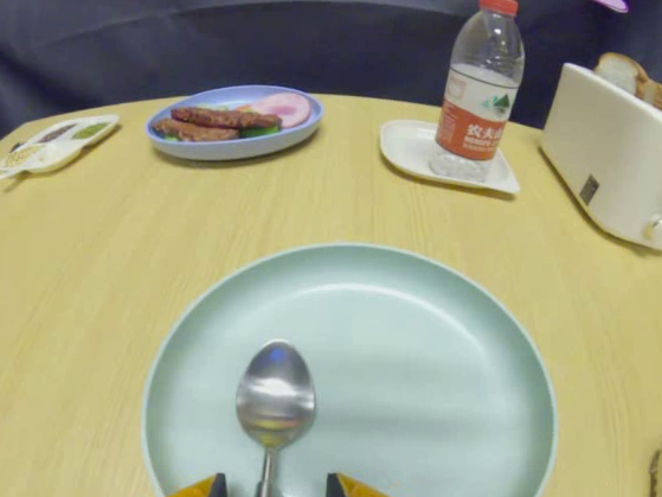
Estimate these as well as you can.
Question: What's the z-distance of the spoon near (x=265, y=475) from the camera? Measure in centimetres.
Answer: Roughly 13.2 centimetres

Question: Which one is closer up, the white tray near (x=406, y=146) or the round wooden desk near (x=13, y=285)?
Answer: The round wooden desk

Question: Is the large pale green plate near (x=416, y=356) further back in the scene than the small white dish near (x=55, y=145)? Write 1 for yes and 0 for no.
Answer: 0

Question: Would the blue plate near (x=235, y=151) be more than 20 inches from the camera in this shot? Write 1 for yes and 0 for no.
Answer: 0

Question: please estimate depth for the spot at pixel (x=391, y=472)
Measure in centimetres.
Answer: Roughly 14.4 centimetres

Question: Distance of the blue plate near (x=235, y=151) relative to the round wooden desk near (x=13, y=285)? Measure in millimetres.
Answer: Roughly 246 millimetres

